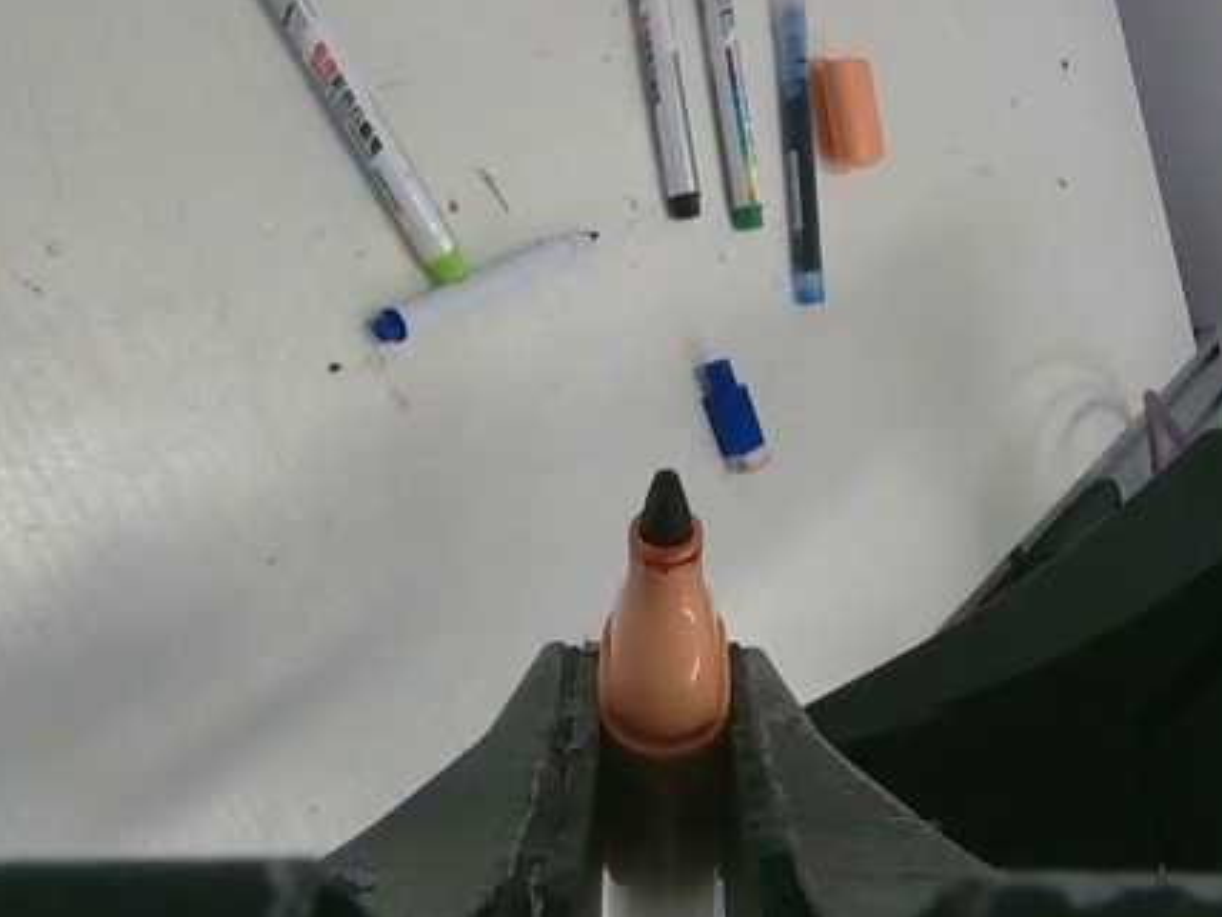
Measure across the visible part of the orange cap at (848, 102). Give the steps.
Actual span ≈ 4.1 cm
Opposite edges: (844, 59), (855, 167)
Span in the image = √((855 − 844)² + (167 − 59)²) = 109 px
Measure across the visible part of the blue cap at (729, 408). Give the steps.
Actual span ≈ 4.0 cm
Opposite edges: (714, 360), (750, 469)
Span in the image = √((750 − 714)² + (469 − 360)²) = 115 px
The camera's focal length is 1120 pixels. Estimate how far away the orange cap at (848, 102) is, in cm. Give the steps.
Distance from the camera = focal length × actual span ÷ span in the image = 1120 × 4.1 ÷ 109 = 42.1 cm
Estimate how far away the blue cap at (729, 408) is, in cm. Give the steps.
Distance from the camera = focal length × actual span ÷ span in the image = 1120 × 4.0 ÷ 115 = 39.0 cm
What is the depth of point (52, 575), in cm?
24.5
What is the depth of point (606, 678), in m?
0.116
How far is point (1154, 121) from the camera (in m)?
0.695
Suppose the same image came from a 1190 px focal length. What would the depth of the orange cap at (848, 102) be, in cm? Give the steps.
Distance from the camera = focal length × actual span ÷ span in the image = 1190 × 4.1 ÷ 109 = 44.8 cm
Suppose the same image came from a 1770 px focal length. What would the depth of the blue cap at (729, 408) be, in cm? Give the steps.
Distance from the camera = focal length × actual span ÷ span in the image = 1770 × 4.0 ÷ 115 = 61.6 cm
